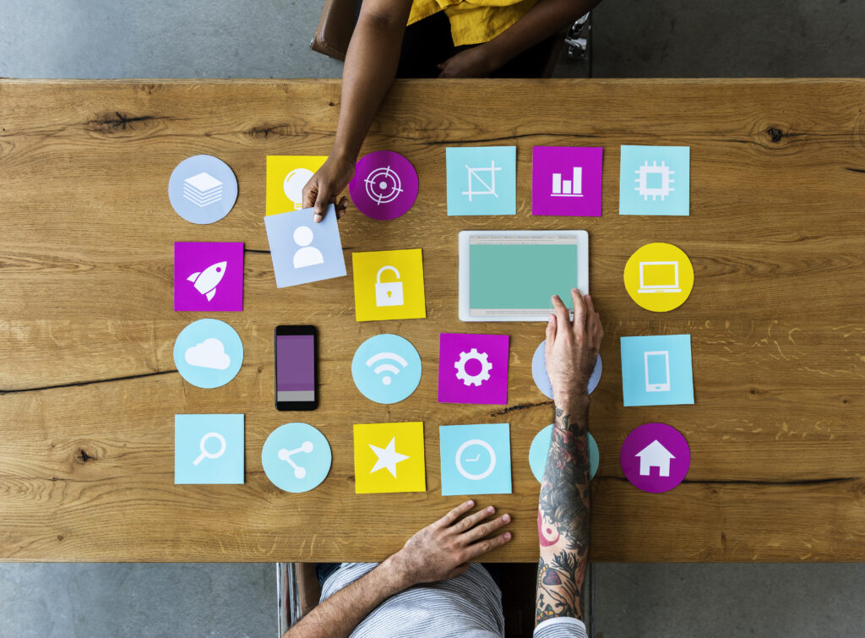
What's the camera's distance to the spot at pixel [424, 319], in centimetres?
107
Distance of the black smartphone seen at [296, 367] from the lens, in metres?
1.06
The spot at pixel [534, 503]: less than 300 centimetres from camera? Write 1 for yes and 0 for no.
1
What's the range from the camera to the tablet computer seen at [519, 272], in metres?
1.07
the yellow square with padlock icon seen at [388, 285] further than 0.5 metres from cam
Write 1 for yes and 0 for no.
1
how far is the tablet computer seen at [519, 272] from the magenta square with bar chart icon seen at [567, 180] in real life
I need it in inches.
6
